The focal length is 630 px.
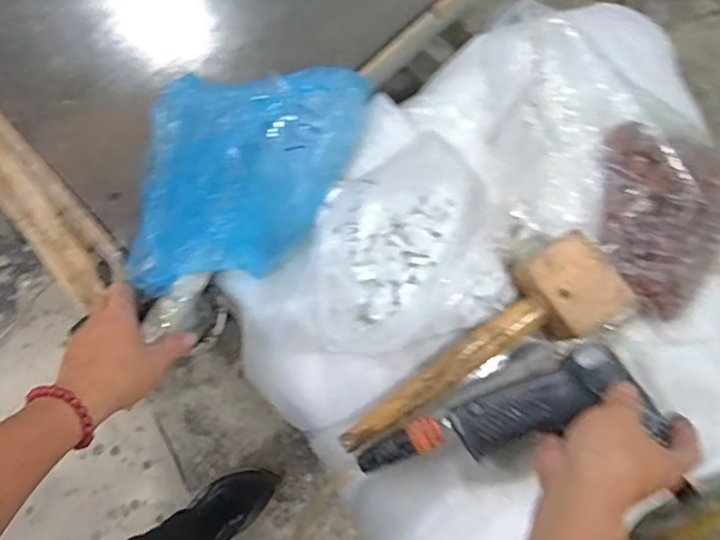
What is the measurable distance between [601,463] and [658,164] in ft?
1.02

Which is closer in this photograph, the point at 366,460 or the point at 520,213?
the point at 366,460

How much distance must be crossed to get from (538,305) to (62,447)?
0.41 m

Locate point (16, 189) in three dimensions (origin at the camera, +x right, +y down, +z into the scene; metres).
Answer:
(-0.521, -0.121, 0.882)

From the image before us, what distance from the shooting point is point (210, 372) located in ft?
4.11

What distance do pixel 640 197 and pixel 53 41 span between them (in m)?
0.59

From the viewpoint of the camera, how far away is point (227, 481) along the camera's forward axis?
45.42 inches

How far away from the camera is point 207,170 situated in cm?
53.3

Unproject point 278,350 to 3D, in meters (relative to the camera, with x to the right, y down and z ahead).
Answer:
(-0.082, 0.077, 0.610)

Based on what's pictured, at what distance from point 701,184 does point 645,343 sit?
155 mm

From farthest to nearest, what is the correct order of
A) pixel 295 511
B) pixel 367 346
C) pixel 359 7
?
pixel 295 511 > pixel 359 7 > pixel 367 346

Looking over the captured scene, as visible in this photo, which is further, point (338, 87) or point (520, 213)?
point (520, 213)

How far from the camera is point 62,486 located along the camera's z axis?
3.764 ft

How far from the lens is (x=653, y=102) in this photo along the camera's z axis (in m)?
0.63

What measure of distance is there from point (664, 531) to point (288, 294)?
33.8cm

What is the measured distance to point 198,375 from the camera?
4.092 feet

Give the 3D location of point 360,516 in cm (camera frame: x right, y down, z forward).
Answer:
(-0.5, 22.7, 60.9)

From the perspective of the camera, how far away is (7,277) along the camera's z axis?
1.20 meters

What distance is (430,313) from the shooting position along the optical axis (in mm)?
550

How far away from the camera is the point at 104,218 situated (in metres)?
0.57

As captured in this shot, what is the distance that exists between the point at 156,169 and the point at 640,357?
18.85 inches

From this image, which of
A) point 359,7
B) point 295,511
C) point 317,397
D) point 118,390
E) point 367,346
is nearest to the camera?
point 118,390
